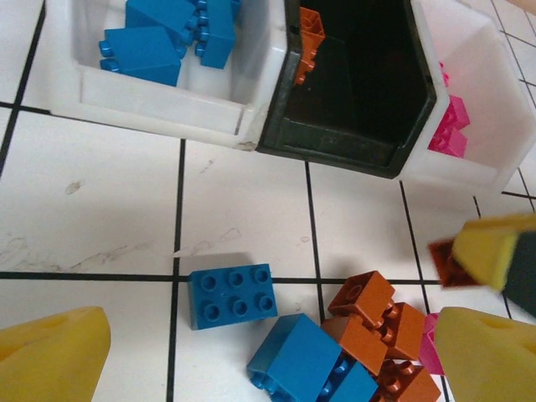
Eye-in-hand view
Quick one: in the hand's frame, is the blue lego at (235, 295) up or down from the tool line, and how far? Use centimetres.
6 centimetres down
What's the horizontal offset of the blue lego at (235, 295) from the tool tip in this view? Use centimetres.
2 centimetres left
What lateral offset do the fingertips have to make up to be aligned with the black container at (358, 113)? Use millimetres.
83 millimetres right
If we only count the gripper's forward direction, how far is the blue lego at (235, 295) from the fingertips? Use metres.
roughly 0.08 metres
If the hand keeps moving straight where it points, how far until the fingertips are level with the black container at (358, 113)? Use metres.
roughly 0.25 metres
